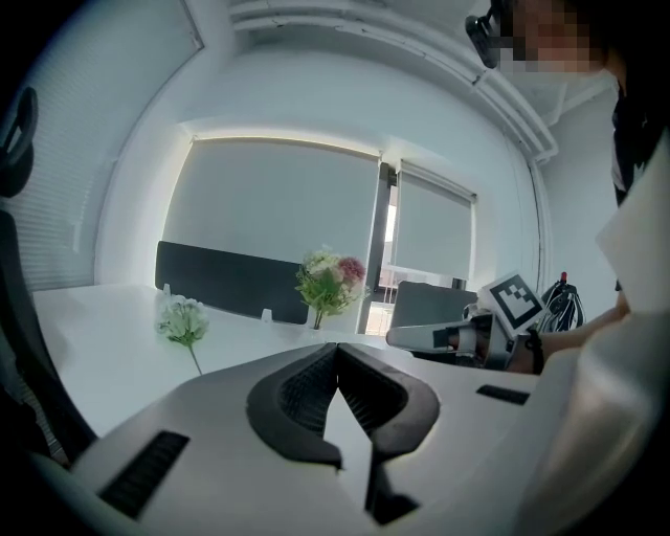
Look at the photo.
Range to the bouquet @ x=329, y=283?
It's roughly 32.4cm from the lens.

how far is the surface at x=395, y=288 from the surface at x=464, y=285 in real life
I'd say 61.2cm.

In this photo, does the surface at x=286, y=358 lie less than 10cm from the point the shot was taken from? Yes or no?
yes

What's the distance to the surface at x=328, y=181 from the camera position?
Approximately 77.7cm.

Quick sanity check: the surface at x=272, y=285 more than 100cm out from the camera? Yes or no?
no

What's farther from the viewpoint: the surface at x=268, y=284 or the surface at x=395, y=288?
The surface at x=395, y=288 is more distant.

